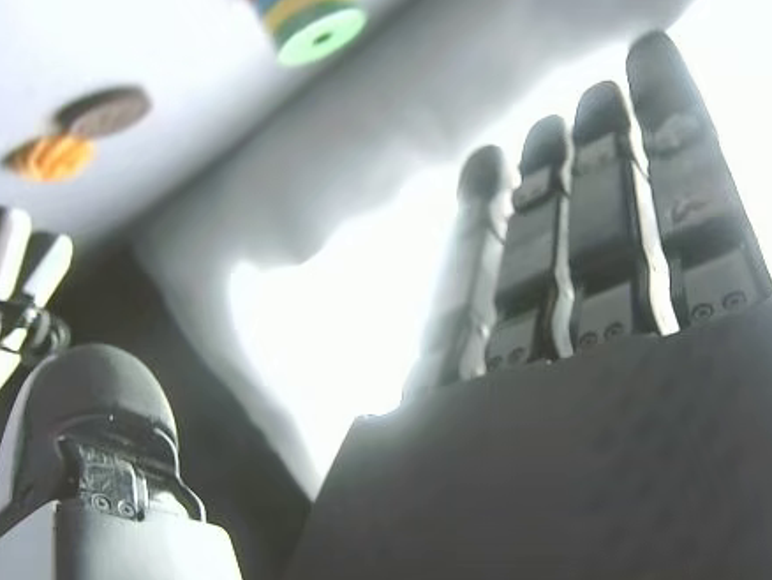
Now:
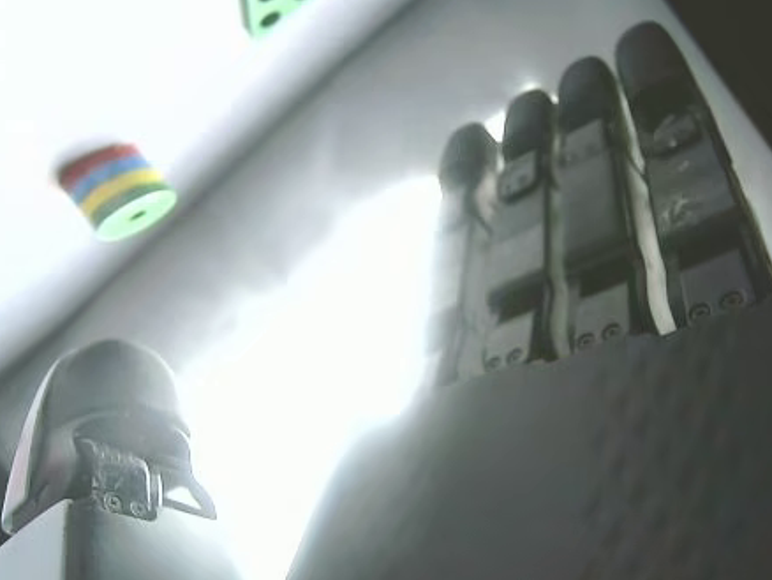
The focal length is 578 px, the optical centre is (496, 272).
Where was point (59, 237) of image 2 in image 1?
[231, 57]
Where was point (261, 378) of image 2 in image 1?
[416, 244]
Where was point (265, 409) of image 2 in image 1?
[416, 277]
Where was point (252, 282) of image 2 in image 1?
[418, 139]
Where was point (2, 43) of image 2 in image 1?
out of view
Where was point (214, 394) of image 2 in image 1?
[365, 252]
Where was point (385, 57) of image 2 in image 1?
out of view
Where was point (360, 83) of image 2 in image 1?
out of view
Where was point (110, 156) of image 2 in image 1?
out of view
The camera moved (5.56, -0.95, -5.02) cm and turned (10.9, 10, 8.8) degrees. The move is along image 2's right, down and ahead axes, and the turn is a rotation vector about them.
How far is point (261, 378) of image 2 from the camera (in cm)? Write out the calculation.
Same point in image 1: (416, 244)
Lens distortion: small
With the camera's turn undone = (416, 244) rotated by (-10.9, -10, -8.8) degrees = (313, 377)
Shift in x = 313 - 261 = 52 px
Pixels from centre = 313 - 496 = -183 px
Depth = (focal length * move right - pixels from centre * move ahead) / shift = (578 * 5.56 - (-183) * (-5.02)) / 52 = (3213.68 - 918.66) / 52 = 2295.02 / 52 = 44.1 cm
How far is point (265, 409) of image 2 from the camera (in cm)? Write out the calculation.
Same point in image 1: (416, 277)
Lens distortion: small
With the camera's turn undone = (416, 277) rotated by (-10.9, -10, -8.8) degrees = (317, 412)
Shift in x = 317 - 265 = 52 px
Pixels from centre = 317 - 496 = -179 px
Depth = (focal length * move right - pixels from centre * move ahead) / shift = (578 * 5.56 - (-179) * (-5.02)) / 52 = (3213.68 - 898.58) / 52 = 2315.1 / 52 = 44.5 cm
